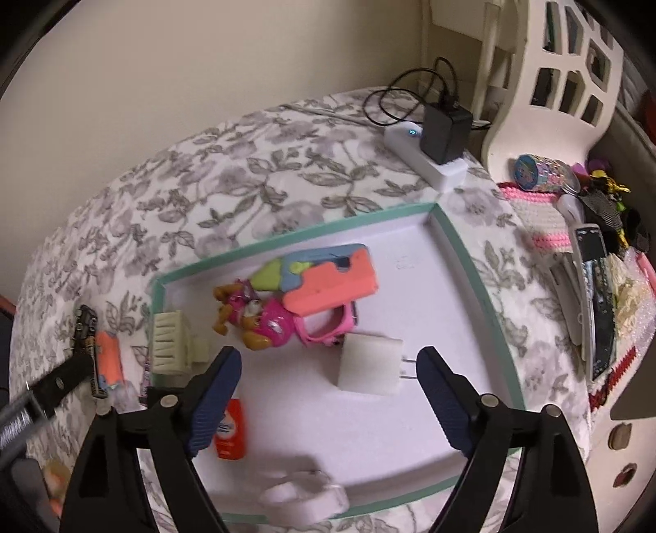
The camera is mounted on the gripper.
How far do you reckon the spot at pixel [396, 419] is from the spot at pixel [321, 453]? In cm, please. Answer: 6.3 cm
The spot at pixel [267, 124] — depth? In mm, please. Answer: 359 mm
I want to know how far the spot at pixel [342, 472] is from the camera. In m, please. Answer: 0.152 m
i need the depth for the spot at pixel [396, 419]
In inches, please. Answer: 6.5 in
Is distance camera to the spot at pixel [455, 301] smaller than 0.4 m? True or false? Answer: true
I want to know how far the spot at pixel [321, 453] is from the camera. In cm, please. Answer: 16.1 cm
